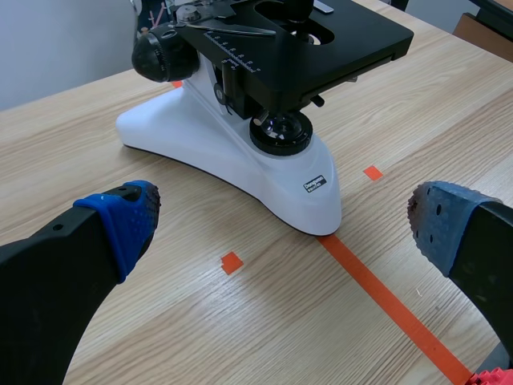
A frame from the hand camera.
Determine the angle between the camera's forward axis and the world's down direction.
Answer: 38°.
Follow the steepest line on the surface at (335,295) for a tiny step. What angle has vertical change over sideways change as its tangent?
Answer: 0°.
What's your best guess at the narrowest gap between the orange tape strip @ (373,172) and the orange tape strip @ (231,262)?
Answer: 19.7 centimeters.
